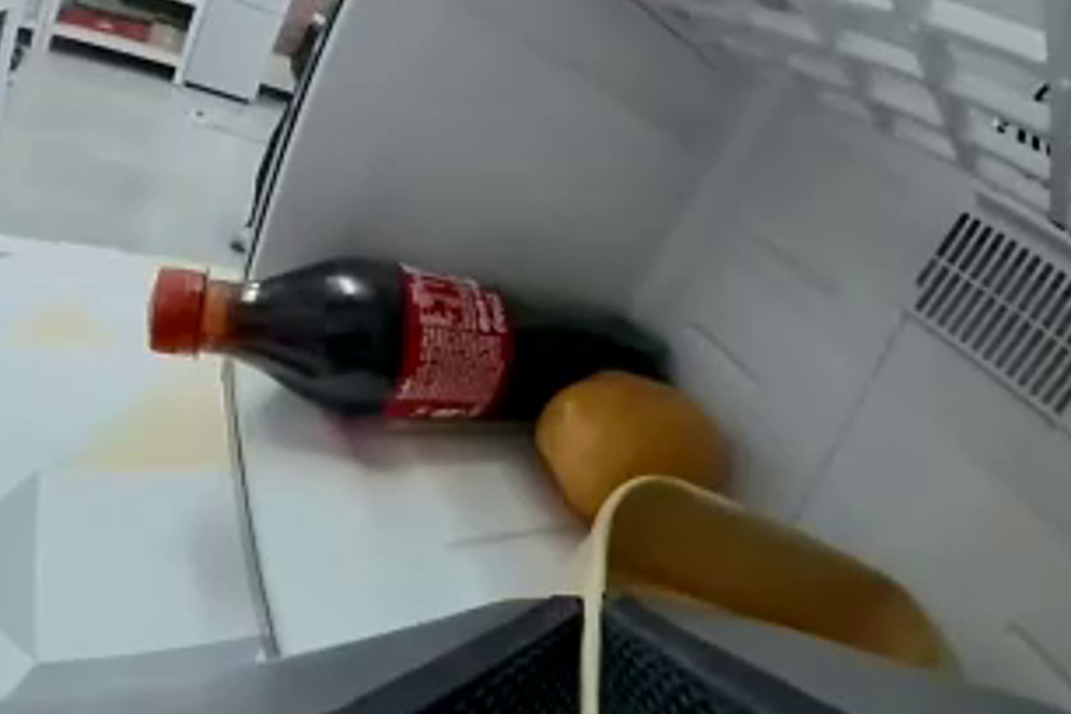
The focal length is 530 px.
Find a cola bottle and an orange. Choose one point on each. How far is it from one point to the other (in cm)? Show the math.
Cola bottle: pixel (379, 344), depth ~ 18.0 cm
Orange: pixel (624, 439), depth ~ 20.1 cm
Difference across the image ~ 9.5 cm
Depth difference = 20.1 - 18.0 = 2.1 cm
Distance = sqrt(difference across the image**2 + depth difference**2) = sqrt(9.5**2 + 2.1**2) = 9.7 cm
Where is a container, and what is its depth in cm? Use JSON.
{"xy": [775, 582], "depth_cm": 16.6}
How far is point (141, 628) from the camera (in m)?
0.138
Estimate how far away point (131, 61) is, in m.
2.612
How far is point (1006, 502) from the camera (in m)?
0.169
